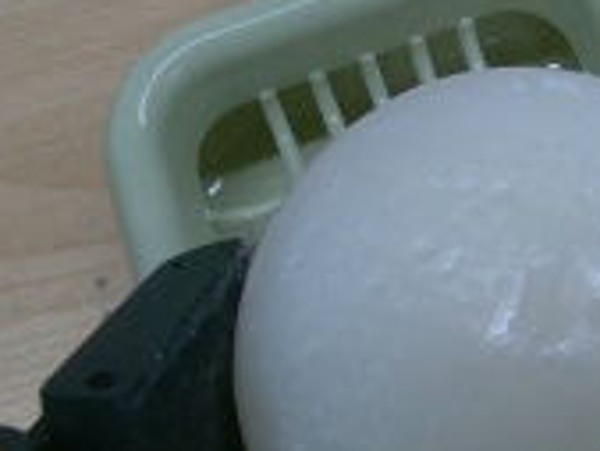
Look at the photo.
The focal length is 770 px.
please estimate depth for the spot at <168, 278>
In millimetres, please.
Depth: 89 mm.

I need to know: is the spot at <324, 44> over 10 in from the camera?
no

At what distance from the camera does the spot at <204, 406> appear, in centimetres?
About 8.1 cm.

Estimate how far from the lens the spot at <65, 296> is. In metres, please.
The spot at <65, 296> sits about 0.147 m away.

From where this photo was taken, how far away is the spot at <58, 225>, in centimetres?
The depth is 15.1 cm.

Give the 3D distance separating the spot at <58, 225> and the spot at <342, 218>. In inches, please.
Looks like 3.5 in.

